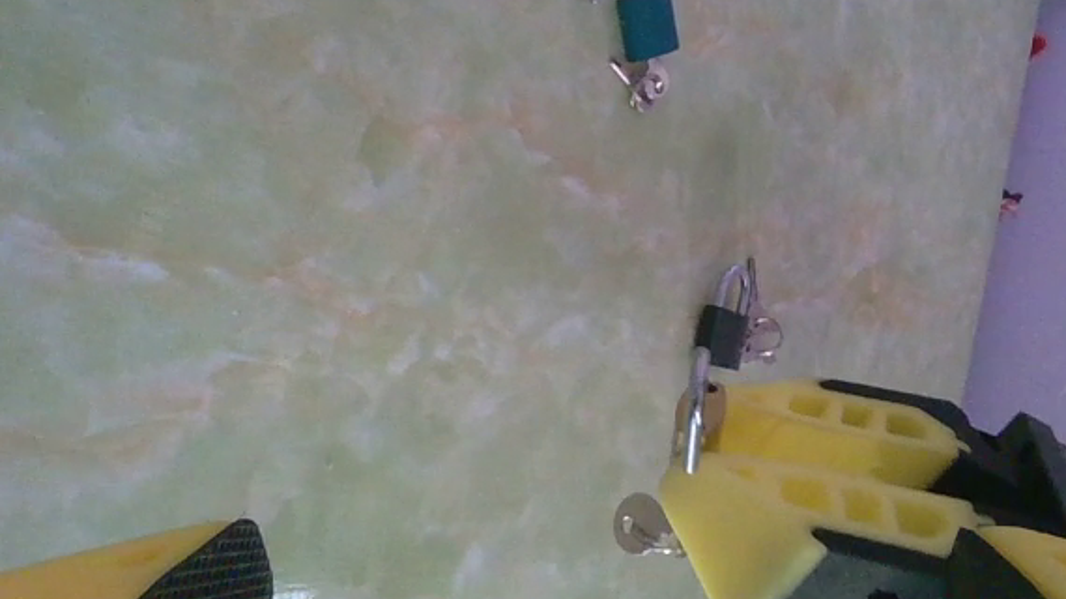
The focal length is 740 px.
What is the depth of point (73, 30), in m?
0.161
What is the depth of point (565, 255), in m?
0.282
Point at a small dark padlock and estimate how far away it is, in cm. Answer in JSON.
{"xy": [720, 334], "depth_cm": 35.0}
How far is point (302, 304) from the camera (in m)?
0.207
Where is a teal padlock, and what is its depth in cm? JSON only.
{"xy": [646, 14], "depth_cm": 28.5}
